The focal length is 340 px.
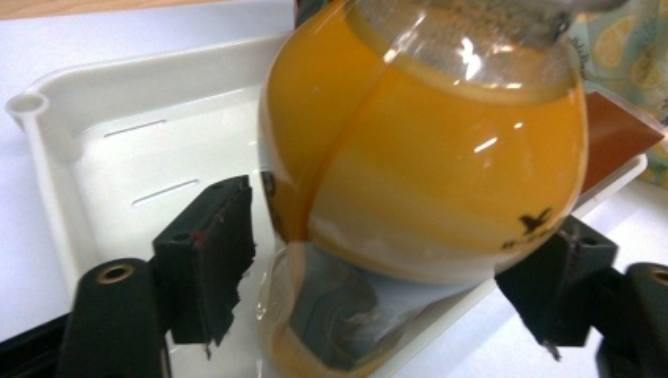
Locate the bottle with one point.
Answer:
(426, 158)

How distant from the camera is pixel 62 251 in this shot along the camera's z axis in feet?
0.404

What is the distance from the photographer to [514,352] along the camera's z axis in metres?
0.167

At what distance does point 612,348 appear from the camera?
6.6 centimetres

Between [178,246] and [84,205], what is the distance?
0.449 feet

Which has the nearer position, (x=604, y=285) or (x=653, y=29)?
(x=604, y=285)

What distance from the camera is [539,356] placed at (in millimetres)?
168

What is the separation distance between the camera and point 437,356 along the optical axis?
0.521ft

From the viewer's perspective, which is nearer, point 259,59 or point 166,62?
point 166,62

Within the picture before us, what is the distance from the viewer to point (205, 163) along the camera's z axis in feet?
0.665

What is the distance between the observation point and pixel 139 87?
204mm

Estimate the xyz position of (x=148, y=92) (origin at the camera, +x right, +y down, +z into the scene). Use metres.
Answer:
(-0.114, -0.060, 0.208)

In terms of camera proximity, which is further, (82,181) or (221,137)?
(221,137)

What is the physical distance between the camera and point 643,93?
0.711 ft

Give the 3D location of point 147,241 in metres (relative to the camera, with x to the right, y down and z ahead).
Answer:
(-0.091, 0.025, 0.166)

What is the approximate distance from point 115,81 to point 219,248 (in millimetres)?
171

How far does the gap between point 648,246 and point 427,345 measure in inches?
7.14

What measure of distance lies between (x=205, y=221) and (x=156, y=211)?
12.1 cm
